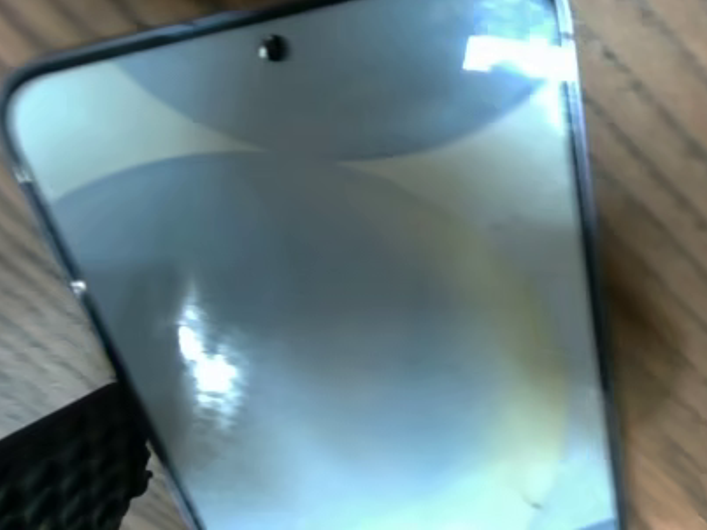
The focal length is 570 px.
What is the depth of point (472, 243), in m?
0.09
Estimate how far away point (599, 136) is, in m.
0.09
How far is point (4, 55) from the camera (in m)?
0.08
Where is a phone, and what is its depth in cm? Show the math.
Location: (302, 167)
Opposite edges: (73, 292), (591, 234)
Apparent size = √((591 - 73)² + (292 - 234)²) = 521 px
True size ≈ 8.3 cm
Distance = focal length · true size / apparent size = 570 · 8.3 / 521 = 9.1 cm
